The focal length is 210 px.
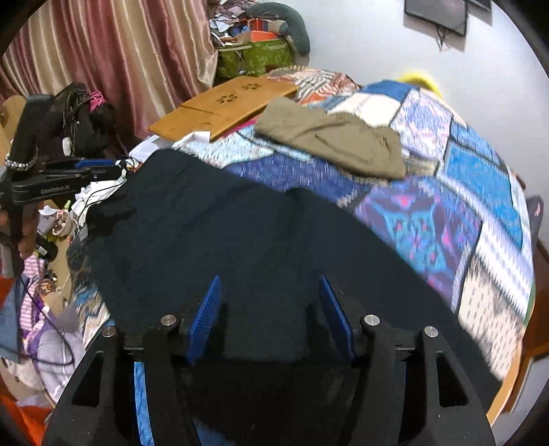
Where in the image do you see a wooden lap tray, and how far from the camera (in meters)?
[226, 106], 0.622 meters

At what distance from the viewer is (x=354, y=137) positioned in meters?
0.37

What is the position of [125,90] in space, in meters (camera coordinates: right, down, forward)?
(-0.957, -0.922, 0.955)

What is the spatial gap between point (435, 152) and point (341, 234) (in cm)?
44.0

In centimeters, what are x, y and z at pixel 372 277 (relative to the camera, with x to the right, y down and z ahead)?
(9.4, 4.4, 17.0)

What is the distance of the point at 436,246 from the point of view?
0.733 ft

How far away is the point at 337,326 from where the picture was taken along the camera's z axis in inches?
3.26

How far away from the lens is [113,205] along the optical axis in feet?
0.83

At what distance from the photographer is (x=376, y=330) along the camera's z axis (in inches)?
2.65

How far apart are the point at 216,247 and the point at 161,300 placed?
0.259 feet

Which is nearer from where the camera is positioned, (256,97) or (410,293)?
(410,293)

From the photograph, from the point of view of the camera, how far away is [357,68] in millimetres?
1114

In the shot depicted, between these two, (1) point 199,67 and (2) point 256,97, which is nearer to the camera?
(2) point 256,97

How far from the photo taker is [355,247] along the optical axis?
18.7 centimetres

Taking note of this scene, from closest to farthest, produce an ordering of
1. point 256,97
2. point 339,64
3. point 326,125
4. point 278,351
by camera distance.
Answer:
point 278,351, point 326,125, point 256,97, point 339,64

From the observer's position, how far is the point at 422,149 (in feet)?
1.29

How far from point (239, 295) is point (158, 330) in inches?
4.37

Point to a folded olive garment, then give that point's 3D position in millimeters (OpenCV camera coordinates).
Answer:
[336,141], at (132, -166, 368)

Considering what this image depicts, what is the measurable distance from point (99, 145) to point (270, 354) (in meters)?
1.29
